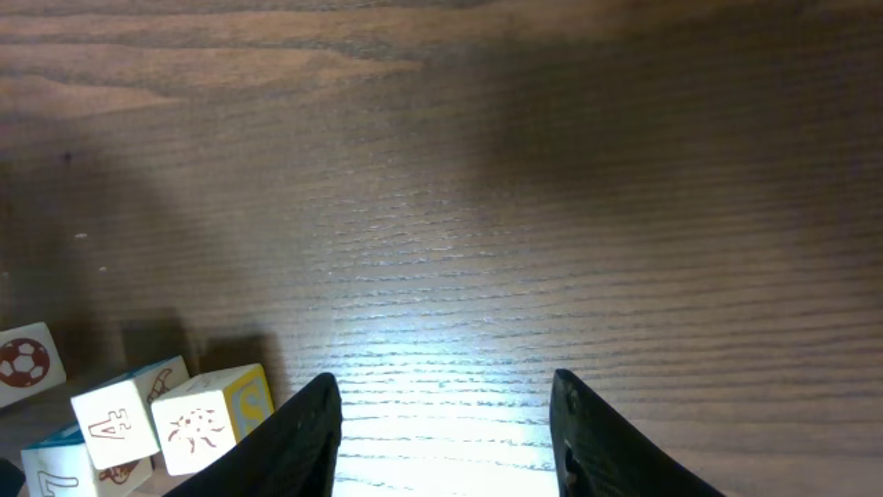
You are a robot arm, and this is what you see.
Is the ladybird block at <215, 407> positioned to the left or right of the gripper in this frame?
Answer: left
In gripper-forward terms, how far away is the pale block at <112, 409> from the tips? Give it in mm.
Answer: 57 mm
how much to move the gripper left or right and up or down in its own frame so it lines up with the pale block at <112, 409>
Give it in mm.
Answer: 126 mm left and 57 mm down
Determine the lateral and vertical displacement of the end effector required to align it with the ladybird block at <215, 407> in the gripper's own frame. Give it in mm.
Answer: 82 mm left and 52 mm down
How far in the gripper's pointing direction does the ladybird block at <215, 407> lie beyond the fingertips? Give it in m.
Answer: 0.053 m
